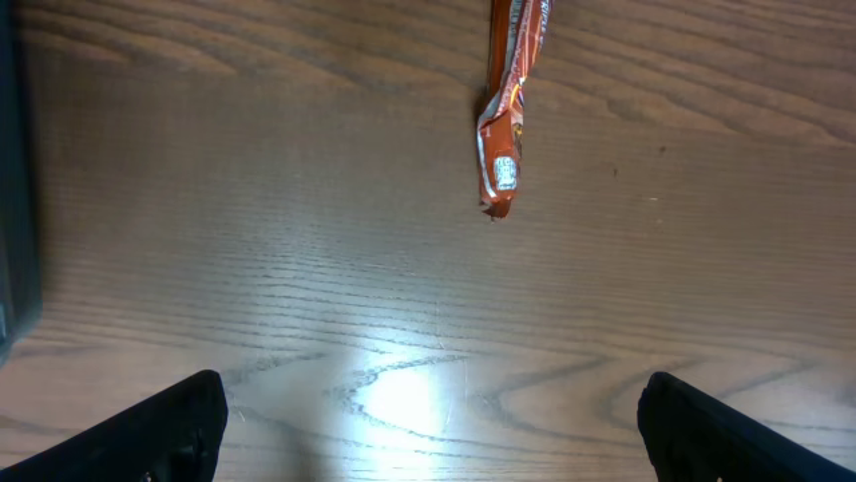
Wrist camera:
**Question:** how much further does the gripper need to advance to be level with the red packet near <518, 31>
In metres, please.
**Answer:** Around 0.210 metres to go.

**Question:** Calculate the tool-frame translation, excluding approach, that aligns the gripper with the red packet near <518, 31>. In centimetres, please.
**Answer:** The gripper should go 5.1 centimetres to the right and 7.1 centimetres up.

